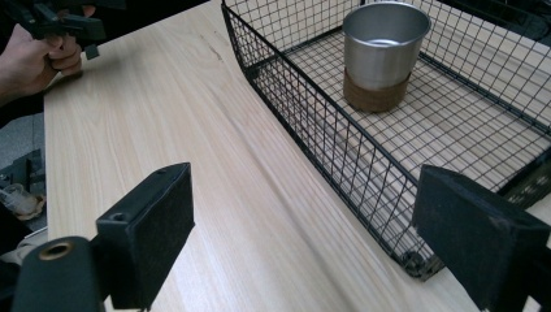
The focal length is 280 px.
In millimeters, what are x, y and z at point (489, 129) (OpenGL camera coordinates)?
(219, 27, -287)

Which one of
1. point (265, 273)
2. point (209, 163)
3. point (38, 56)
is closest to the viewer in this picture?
point (265, 273)

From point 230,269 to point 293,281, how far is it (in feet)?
0.18

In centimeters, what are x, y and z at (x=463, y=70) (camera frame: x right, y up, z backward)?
(22.4, 10.1, -33.4)

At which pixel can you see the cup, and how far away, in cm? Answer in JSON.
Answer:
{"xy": [382, 55], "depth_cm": 25.1}

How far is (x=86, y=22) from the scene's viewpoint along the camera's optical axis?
343 mm

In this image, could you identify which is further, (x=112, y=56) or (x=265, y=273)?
(x=112, y=56)

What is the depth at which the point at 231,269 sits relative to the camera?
242 millimetres

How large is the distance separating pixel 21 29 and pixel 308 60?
389 mm

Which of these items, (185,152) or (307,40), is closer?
(185,152)

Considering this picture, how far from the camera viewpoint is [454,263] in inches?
3.12

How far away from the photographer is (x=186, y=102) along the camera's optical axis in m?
0.38

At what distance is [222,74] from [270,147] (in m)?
0.16

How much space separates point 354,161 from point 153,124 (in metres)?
0.26

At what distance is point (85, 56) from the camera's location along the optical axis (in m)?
0.49

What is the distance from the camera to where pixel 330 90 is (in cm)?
35.0

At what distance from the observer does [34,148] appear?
131.6 centimetres

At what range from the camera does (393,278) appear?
22.0cm
